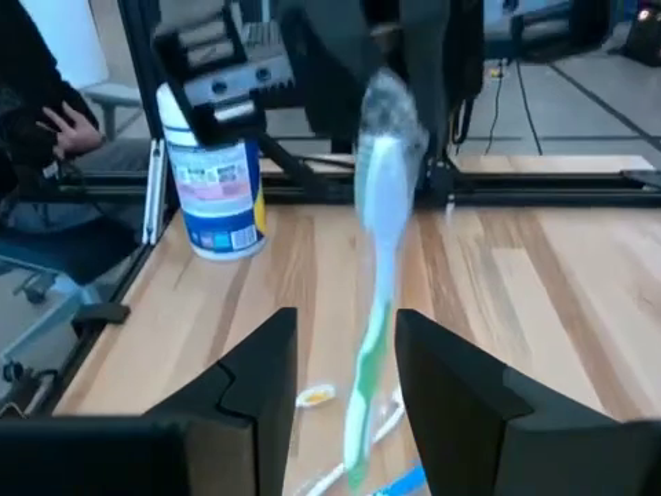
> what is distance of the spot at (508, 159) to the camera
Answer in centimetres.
About 80.2 centimetres.
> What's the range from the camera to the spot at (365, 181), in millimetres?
The spot at (365, 181) sits about 133 millimetres away.
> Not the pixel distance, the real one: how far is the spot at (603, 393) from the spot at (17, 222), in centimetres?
I get 140.1 centimetres.
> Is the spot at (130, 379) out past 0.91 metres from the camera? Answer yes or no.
no
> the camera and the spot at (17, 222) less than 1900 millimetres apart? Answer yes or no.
yes
